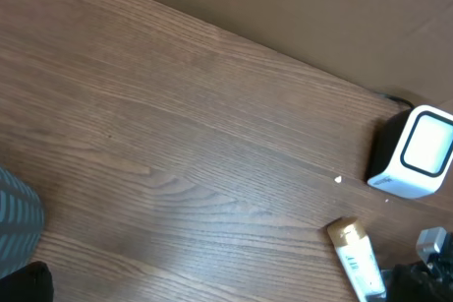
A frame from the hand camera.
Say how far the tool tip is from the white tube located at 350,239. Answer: 0.400 m
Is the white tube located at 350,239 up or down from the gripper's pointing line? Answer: down
